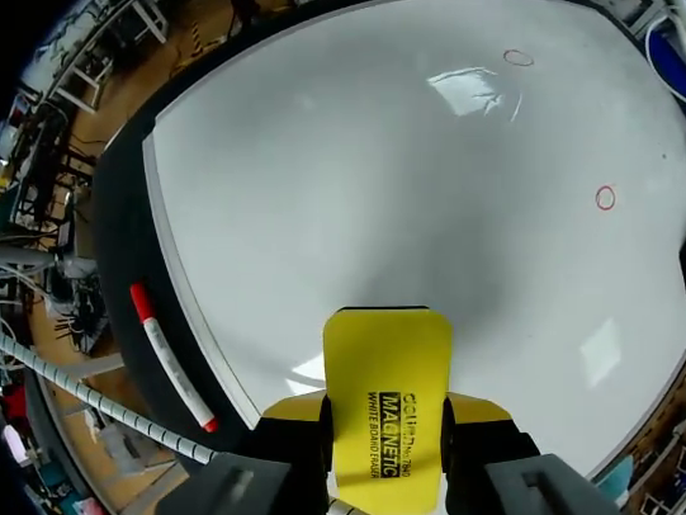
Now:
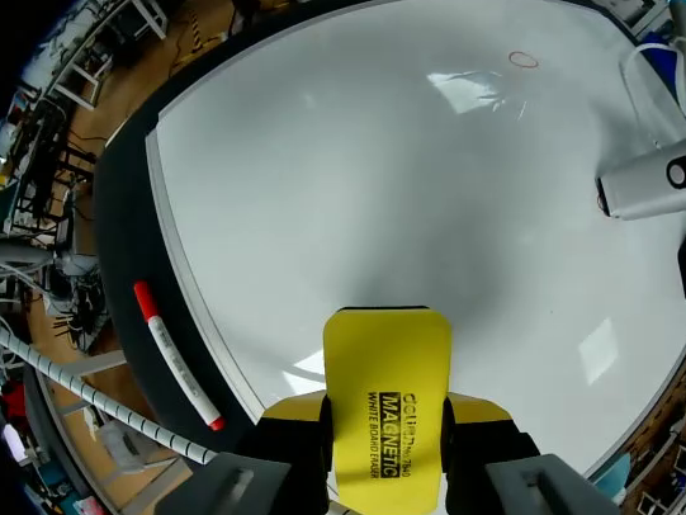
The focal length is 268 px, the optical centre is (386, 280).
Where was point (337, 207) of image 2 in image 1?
[332, 208]
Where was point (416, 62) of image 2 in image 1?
[413, 63]
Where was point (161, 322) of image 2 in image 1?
[156, 324]
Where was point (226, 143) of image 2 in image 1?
[222, 146]
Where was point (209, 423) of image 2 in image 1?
[203, 424]
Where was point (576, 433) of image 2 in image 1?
[578, 437]
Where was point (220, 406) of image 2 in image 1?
[213, 408]
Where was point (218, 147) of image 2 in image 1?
[214, 150]
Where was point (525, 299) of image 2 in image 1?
[524, 301]
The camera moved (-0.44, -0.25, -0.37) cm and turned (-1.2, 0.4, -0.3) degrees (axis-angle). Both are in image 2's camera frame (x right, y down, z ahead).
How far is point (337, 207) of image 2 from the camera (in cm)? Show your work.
Match in image 1: (332, 208)
Lens distortion: small
With the camera's turn undone = (332, 208) rotated by (1.2, -0.4, 0.3) degrees = (330, 202)
Disparity in x = 330 - 337 = -7 px, too small to triangulate
Estimated depth ≈ 17.1 cm
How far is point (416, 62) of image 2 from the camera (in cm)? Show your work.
Match in image 1: (413, 63)
Lens distortion: too large to triangulate
Estimated depth ≈ 17.6 cm
